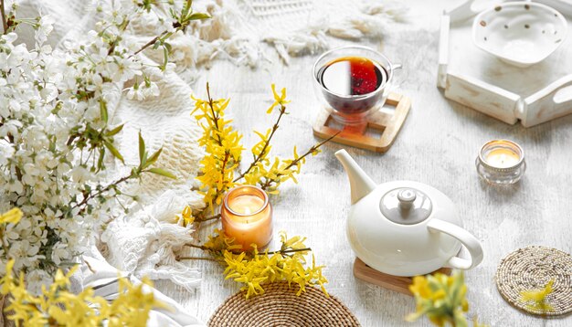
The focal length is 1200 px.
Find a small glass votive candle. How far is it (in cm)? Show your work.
Location: (248, 216)
Endpoints: (238, 186), (258, 247)
Apparent span = sqrt((258 - 238)^2 + (247 - 186)^2) = 64 px
True span: about 9.0 cm
Distance = focal length * true span / apparent span = 1200 * 9.0 / 64 = 168.8 cm
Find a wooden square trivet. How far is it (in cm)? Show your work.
Location: (372, 122)
Endpoints: (317, 136), (407, 116)
Apparent span = sqrt((407 - 317)^2 + (136 - 116)^2) = 92 px
True span: about 14.3 cm
Distance = focal length * true span / apparent span = 1200 * 14.3 / 92 = 186.5 cm
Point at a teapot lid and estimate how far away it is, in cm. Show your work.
Location: (406, 205)
Endpoints: (379, 204), (432, 207)
Apparent span = sqrt((432 - 379)^2 + (207 - 204)^2) = 53 px
True span: about 7.1 cm
Distance = focal length * true span / apparent span = 1200 * 7.1 / 53 = 160.8 cm
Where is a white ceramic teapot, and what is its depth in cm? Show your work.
Location: (405, 226)
Endpoints: (335, 155), (476, 265)
Apparent span = sqrt((476 - 335)^2 + (265 - 155)^2) = 179 px
True span: about 23.8 cm
Distance = focal length * true span / apparent span = 1200 * 23.8 / 179 = 159.6 cm
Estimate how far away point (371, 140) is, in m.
1.856
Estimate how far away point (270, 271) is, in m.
1.646
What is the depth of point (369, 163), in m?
1.838
